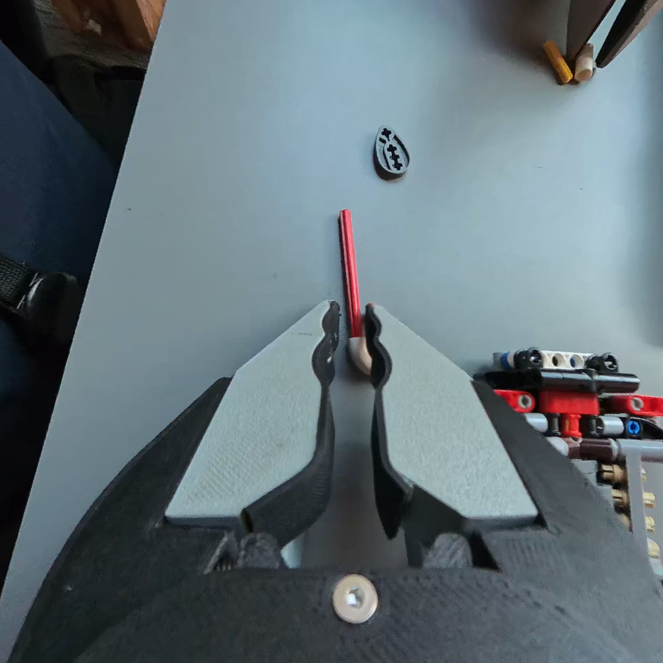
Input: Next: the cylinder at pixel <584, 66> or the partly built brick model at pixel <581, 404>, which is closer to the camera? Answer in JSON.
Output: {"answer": "partly built brick model"}
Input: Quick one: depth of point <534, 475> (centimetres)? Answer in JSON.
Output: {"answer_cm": 6.8}
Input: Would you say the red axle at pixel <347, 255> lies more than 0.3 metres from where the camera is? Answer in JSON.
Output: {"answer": false}
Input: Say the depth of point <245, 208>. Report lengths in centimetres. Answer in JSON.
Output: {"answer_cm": 15.8}
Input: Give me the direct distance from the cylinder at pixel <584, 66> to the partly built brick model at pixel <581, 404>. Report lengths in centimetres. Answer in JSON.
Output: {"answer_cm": 17.5}
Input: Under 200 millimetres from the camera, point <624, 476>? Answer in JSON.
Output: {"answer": true}
